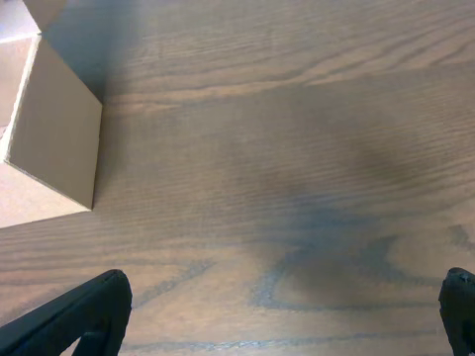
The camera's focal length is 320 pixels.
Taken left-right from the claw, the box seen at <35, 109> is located one hundred ninety-nine millimetres left.
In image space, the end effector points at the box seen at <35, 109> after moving up.
